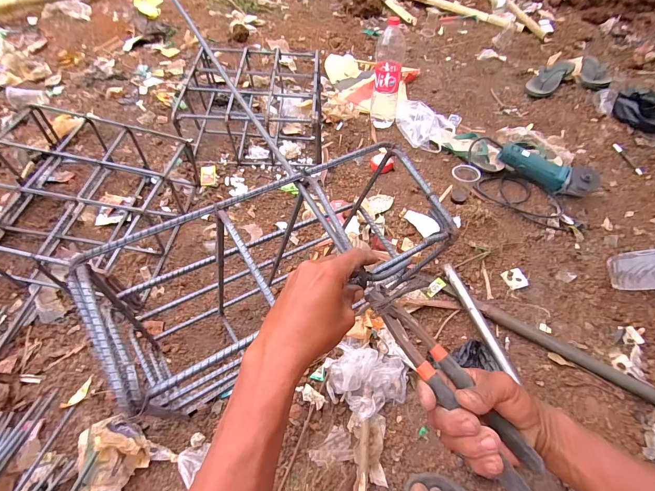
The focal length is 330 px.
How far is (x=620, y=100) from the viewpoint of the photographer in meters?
1.16

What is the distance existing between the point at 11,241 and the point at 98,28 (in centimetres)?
120.7

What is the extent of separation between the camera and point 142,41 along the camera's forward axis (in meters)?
1.44

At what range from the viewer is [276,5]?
65.79 inches

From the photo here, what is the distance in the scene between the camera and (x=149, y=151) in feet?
3.37

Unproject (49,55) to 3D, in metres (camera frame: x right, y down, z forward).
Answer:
(-1.146, -0.785, 1.390)

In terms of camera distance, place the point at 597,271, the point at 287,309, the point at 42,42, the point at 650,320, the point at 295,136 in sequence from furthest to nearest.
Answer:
the point at 42,42 → the point at 295,136 → the point at 597,271 → the point at 650,320 → the point at 287,309

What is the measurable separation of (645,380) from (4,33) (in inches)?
97.29

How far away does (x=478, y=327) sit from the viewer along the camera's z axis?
0.67 metres

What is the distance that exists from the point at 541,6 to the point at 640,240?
1.61 m

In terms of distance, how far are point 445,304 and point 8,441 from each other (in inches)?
32.69

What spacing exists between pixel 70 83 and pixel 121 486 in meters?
1.41

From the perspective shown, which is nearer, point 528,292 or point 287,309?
point 287,309

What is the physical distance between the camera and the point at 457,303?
2.361 ft

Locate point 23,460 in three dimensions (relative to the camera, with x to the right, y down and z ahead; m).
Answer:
(-0.503, 0.357, 0.552)

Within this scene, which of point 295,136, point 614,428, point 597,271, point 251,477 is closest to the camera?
point 251,477

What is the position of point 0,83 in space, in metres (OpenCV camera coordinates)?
(-1.219, -0.605, 1.261)

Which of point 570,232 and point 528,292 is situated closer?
point 528,292

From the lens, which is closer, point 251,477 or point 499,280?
point 251,477

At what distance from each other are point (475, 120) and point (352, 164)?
0.53 m

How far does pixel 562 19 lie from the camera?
5.419 ft

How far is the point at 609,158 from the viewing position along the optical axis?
102.9 cm

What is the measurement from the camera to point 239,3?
5.390 ft
